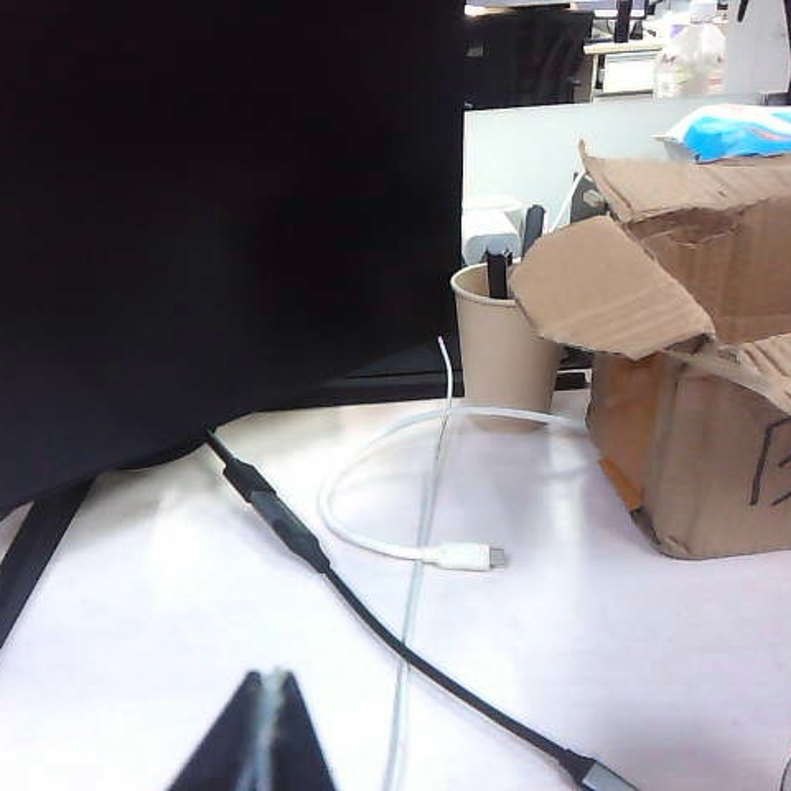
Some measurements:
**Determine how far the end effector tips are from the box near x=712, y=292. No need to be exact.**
approximately 37 cm

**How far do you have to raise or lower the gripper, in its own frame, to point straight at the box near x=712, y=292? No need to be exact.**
down: 6 cm

